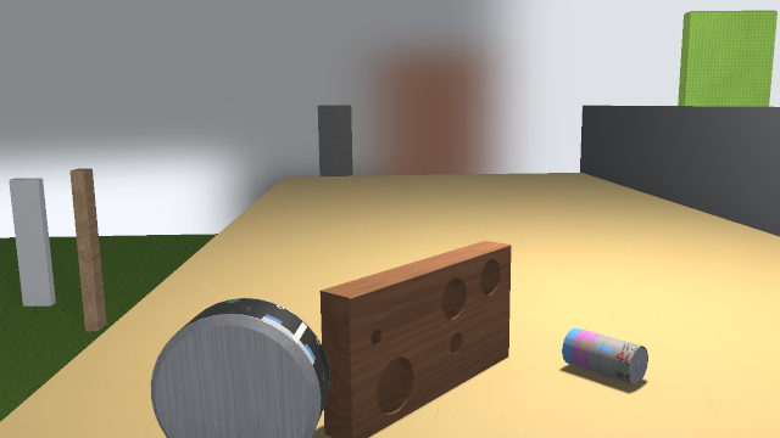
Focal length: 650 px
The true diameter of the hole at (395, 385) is 3cm.
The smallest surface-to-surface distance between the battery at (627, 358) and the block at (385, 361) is 4cm.
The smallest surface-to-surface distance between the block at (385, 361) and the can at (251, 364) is 1cm.
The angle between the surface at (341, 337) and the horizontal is 90°.
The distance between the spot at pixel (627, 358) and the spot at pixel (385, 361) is 16cm.
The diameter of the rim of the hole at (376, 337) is 1cm.
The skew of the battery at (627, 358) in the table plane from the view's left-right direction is 48°.
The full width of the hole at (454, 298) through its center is 3cm.
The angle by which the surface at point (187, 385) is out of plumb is 0°.
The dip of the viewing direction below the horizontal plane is 10°.
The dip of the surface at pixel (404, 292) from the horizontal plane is 90°.
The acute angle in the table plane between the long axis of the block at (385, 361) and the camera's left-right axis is 49°.
